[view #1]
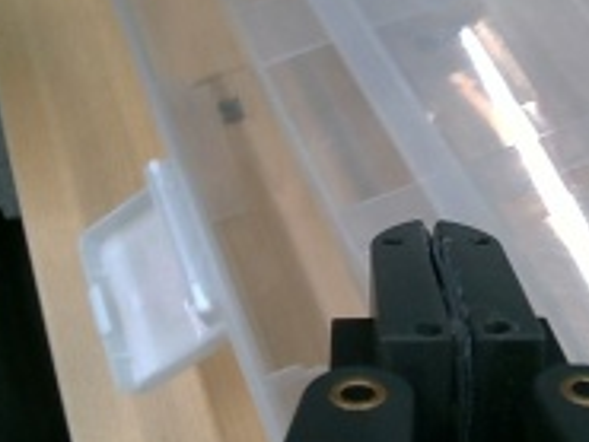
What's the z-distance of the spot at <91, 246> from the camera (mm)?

As far as I can tell, the spot at <91, 246> is 269 millimetres from the camera.

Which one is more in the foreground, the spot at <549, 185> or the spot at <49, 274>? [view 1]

In the comparison between the spot at <549, 185> and the spot at <49, 274>, the closer to the camera is the spot at <549, 185>.

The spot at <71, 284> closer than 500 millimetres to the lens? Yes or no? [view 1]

Yes

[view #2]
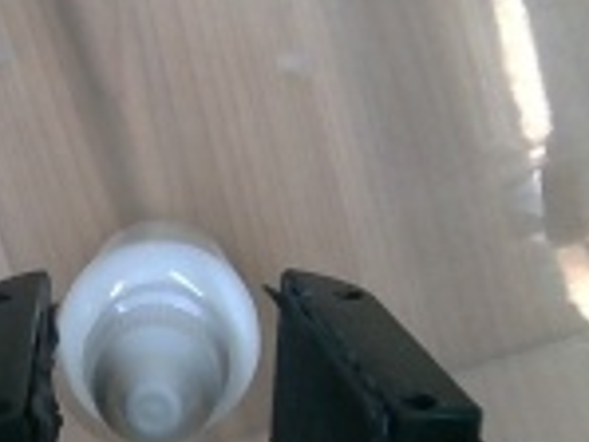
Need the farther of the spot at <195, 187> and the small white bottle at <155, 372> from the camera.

Between the spot at <195, 187> and the small white bottle at <155, 372>, the one lying at greater depth is the spot at <195, 187>.

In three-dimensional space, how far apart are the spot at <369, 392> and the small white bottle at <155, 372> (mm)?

A straight line from the spot at <369, 392> to the small white bottle at <155, 372> would be 24 millimetres long.

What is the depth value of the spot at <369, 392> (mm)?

The camera sees the spot at <369, 392> at a depth of 79 millimetres.

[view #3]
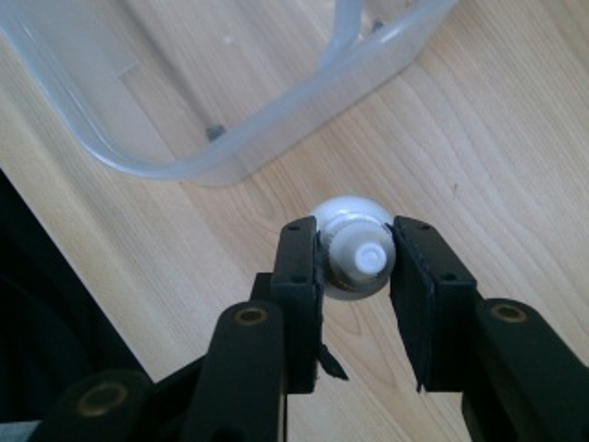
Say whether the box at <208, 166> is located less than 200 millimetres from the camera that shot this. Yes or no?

Yes

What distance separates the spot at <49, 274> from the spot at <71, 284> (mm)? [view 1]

From the spot at <49, 274> to the spot at <71, 284> it is 12 millimetres.

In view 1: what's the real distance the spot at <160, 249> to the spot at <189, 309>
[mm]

Going straight from the spot at <160, 249> to the spot at <189, 309> covers 31 millimetres.

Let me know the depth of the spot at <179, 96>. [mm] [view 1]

Measured from the camera, the spot at <179, 96> is 282 millimetres away.

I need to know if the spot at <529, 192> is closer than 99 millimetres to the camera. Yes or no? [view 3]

No

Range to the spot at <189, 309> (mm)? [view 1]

From the lens, the spot at <189, 309> is about 241 millimetres away.

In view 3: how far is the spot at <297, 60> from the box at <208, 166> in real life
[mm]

The distance separating the box at <208, 166> and the spot at <297, 60> is roughly 126 millimetres.

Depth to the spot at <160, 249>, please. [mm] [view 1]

Measured from the camera, the spot at <160, 249> is 262 millimetres away.

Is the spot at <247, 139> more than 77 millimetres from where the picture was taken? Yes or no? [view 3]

Yes

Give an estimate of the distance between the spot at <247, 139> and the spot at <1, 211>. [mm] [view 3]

Measured in 3D, the distance from the spot at <247, 139> to the spot at <1, 211> is 208 millimetres.

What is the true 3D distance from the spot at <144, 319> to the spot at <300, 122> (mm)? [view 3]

From the spot at <144, 319> to the spot at <300, 122> it is 151 millimetres.

